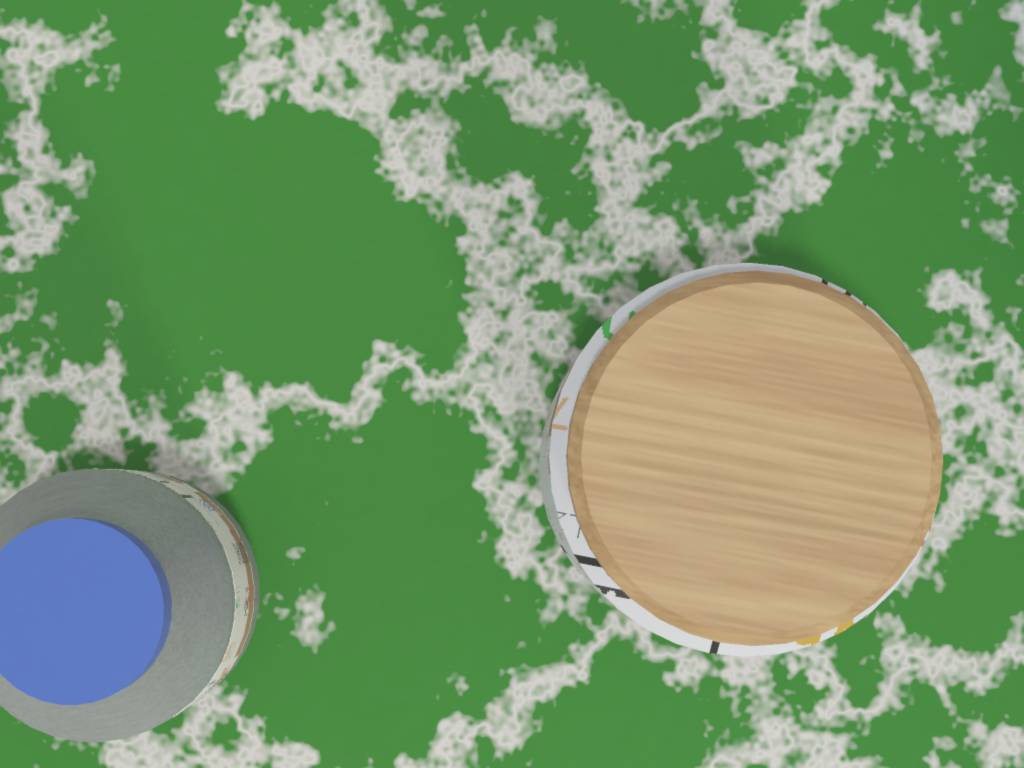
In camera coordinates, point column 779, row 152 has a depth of 618mm.
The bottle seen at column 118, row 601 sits 514mm from the camera.
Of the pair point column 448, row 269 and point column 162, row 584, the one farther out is point column 448, row 269.
